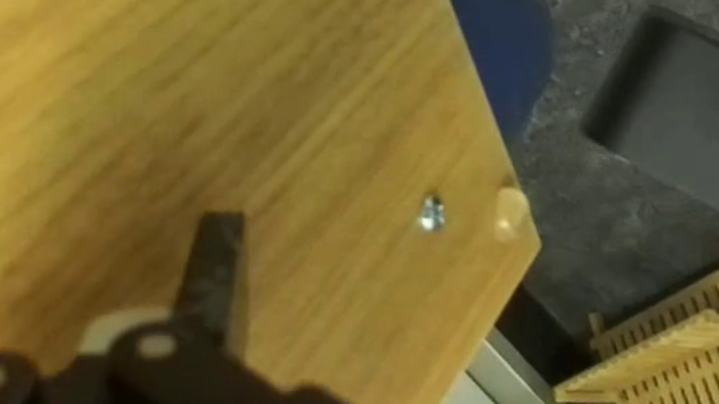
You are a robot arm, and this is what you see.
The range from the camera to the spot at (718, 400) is 202 cm.
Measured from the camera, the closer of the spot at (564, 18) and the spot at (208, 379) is the spot at (208, 379).
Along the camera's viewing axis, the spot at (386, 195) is 21 cm out.
